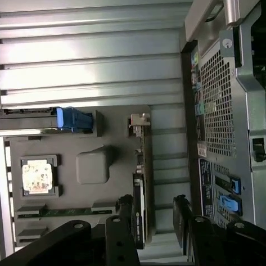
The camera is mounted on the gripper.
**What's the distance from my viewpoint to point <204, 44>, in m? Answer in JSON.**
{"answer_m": 0.282}

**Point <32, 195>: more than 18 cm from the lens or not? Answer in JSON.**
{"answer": true}

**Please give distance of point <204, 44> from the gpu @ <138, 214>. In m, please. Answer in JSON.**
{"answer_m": 0.231}

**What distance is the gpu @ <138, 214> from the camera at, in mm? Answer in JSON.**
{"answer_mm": 270}

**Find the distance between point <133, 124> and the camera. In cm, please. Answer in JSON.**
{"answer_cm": 22.5}

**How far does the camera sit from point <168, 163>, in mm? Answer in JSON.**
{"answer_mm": 348}

